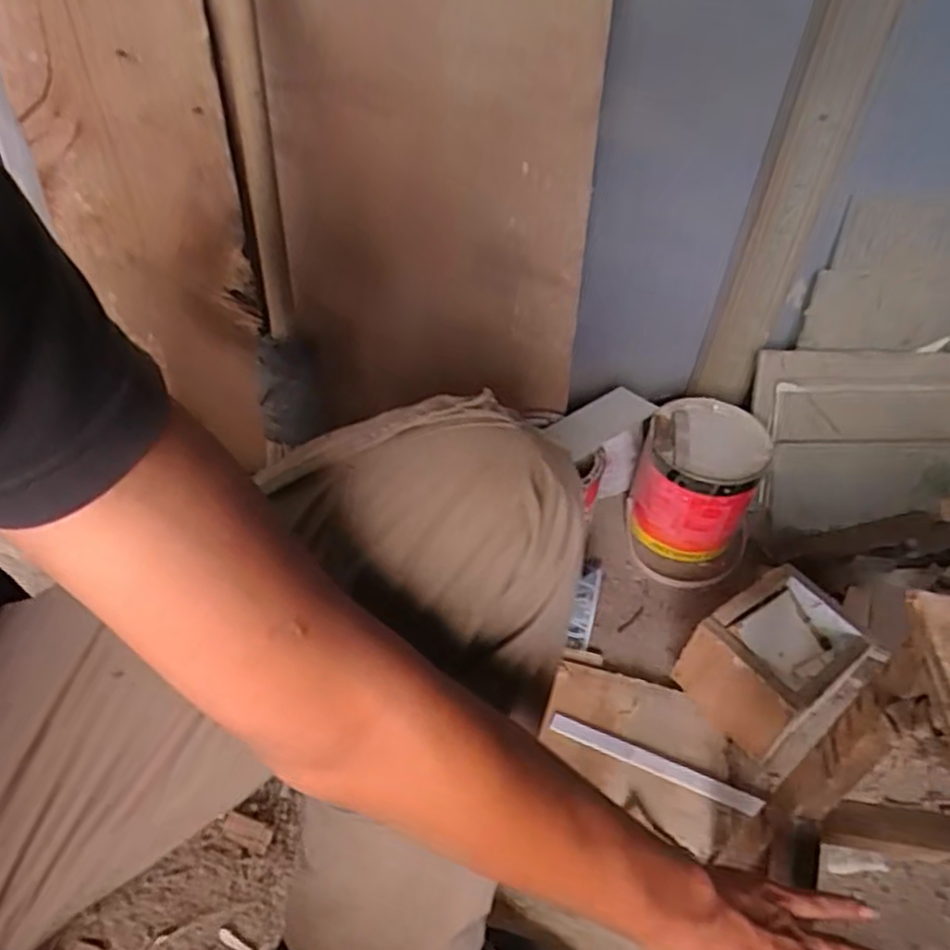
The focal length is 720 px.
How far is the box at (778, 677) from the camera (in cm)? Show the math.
Opposite edges: (713, 726), (839, 608)
True size ≈ 18.7 cm
Apparent size = √((839 − 713)² + (726 − 608)²) = 173 px
Distance from the camera = focal length × true size / apparent size = 720 × 18.7 / 173 = 77.8 cm
